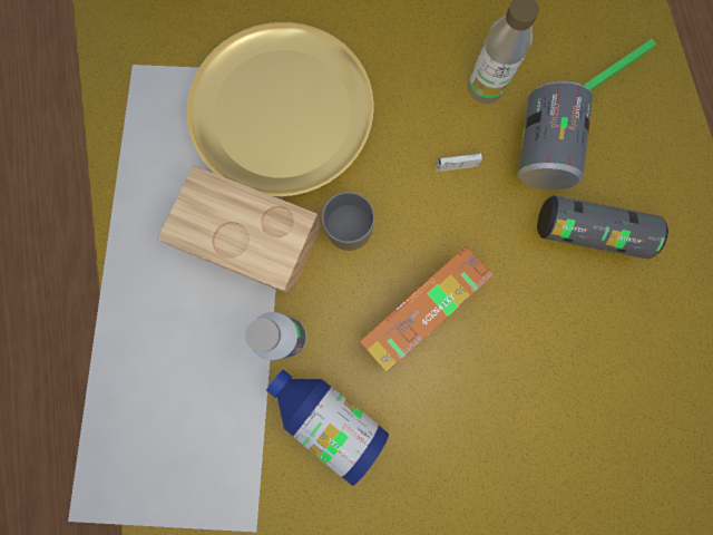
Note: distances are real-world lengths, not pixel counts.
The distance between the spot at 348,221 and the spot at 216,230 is 16.0 cm.
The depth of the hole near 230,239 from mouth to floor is 0.7 cm.
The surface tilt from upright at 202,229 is 90 deg.
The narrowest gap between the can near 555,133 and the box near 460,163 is 4.4 cm.
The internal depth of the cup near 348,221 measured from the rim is 4.5 cm.
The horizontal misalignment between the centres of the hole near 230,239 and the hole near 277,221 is 5.6 cm.
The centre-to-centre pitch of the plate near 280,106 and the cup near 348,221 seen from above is 17.8 cm.
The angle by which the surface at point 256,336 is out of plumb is 90 deg.
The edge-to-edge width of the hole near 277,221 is 3.7 cm.
